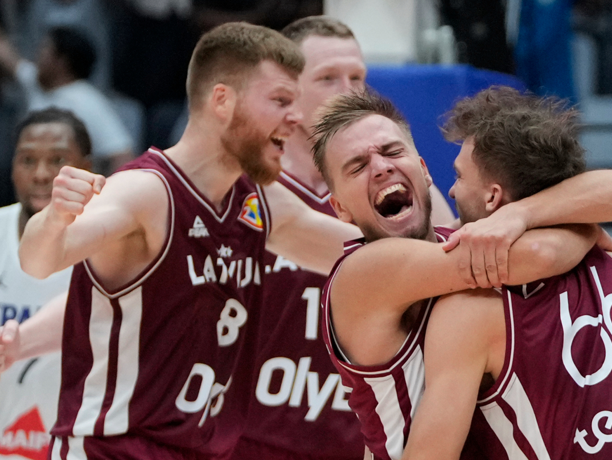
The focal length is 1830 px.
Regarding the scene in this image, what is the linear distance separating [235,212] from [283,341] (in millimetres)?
1144

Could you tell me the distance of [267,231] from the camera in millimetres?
7488

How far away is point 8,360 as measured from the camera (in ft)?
21.4

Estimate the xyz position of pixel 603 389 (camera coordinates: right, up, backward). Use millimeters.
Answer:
(740, -395, -4546)

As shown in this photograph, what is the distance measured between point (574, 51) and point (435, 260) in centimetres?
1055

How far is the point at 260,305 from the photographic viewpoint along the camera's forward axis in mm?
7328

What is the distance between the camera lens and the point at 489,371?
4714mm

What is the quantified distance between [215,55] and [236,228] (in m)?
0.79

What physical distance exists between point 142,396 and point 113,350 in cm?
20

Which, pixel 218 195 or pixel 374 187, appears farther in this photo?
pixel 218 195

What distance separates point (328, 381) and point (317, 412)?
15cm

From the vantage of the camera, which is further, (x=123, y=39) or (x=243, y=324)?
(x=123, y=39)

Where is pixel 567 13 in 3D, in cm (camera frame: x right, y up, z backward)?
(186, 154, -1299)

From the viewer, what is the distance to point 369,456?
572cm

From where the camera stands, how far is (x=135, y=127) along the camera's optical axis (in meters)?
15.9

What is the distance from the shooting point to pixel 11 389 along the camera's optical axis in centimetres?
876

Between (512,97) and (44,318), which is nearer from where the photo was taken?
(512,97)

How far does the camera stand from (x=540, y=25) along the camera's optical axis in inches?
492

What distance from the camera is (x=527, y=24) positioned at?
12541 millimetres

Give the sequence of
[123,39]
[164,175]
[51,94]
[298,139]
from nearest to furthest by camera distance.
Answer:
[164,175] → [298,139] → [51,94] → [123,39]

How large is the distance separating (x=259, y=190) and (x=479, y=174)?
2.73m

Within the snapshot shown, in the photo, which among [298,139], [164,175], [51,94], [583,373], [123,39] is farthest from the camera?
[123,39]

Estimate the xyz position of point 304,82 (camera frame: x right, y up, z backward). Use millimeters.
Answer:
(-8, 718, -8892)
